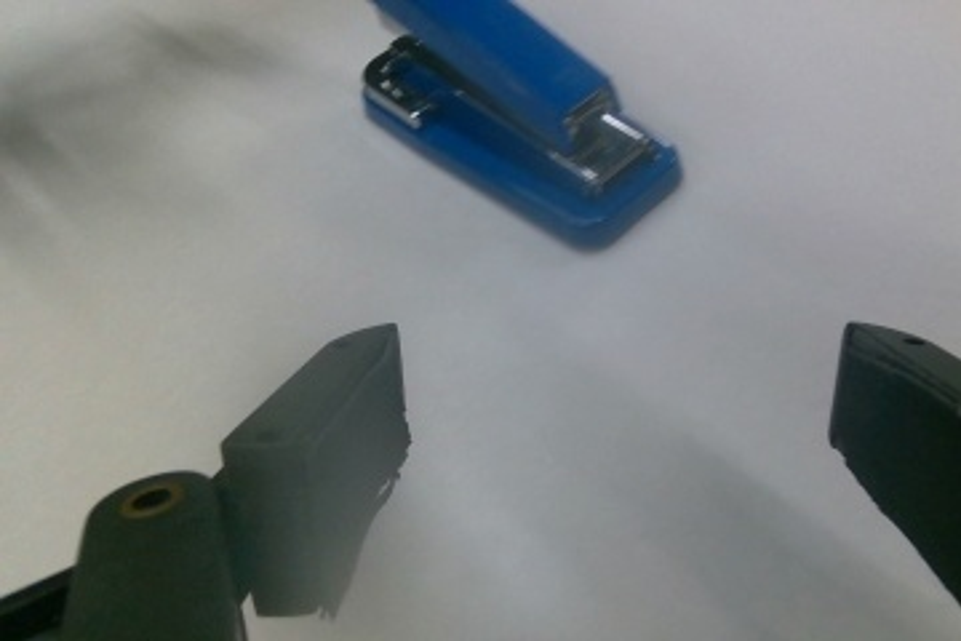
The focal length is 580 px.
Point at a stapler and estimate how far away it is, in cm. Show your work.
Location: (481, 92)
Edges: (470, 180), (558, 40)
Size in pixels = √((558 - 470)² + (180 - 40)²) = 165 px
Real size ≈ 5.4 cm
Depth = focal length · real size / size in pixels = 580 · 5.4 / 165 = 19.0 cm
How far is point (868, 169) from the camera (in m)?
0.19
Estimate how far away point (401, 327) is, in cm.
17.5
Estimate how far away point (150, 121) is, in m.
0.26
